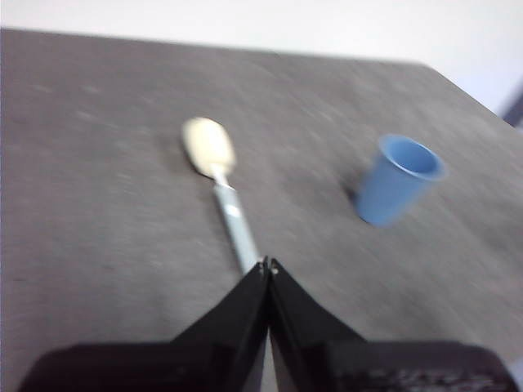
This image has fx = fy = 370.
How wide is the cup near (391,189), so I know how far to open the claw?
[a] 2 cm
[b] 7 cm
[c] 4 cm
[d] 12 cm
b
From end to end, how long is the cup near (391,189)?
[a] 29 cm
[b] 19 cm
[c] 8 cm
[d] 12 cm
d
How do the handle near (243,244) and the cup near (391,189) compare, which is closer to the camera?
[a] the cup
[b] the handle
b
